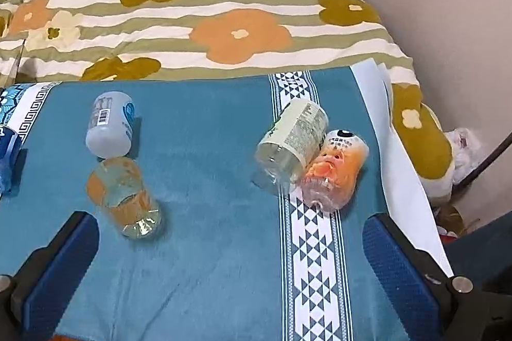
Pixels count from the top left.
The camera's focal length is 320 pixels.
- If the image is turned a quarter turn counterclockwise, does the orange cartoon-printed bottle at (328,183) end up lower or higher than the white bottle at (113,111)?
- higher
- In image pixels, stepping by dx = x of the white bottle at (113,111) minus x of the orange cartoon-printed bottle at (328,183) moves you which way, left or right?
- left
